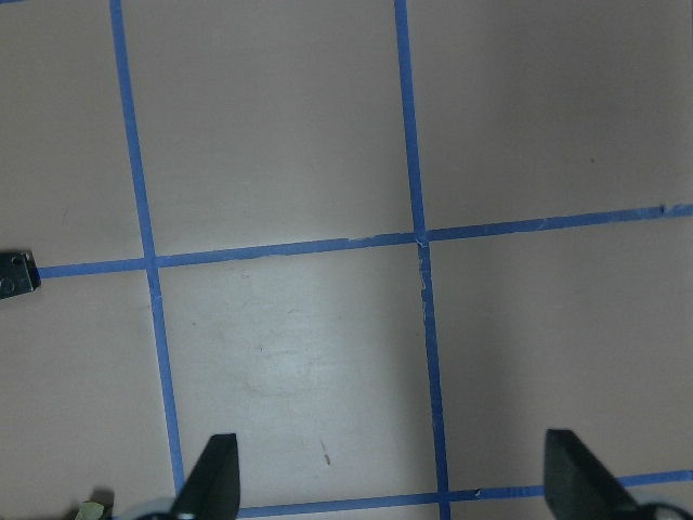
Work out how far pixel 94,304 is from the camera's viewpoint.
I'd say 45.0 centimeters.

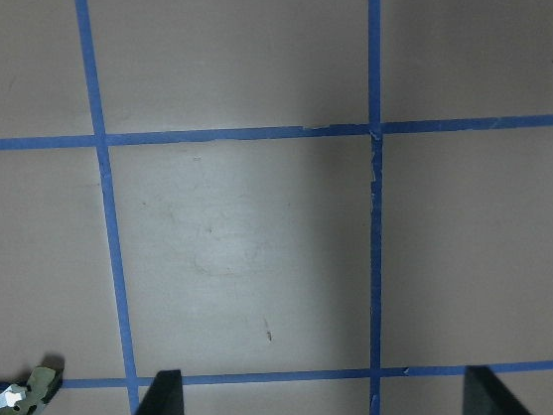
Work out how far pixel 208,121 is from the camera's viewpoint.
I'd say 40.1 centimeters.

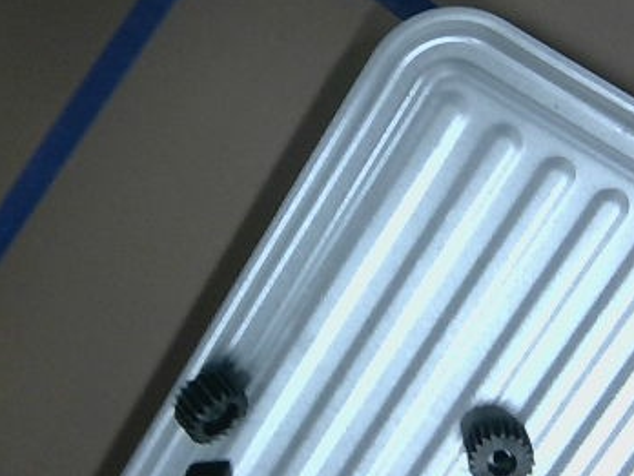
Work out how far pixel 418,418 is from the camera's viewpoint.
I'd say 28.6 centimeters.

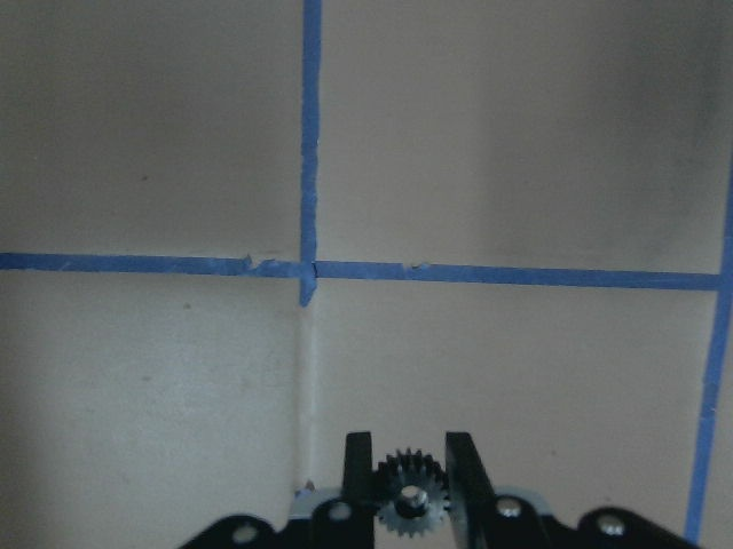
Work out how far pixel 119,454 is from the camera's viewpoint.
I'd say 32.8 centimeters.

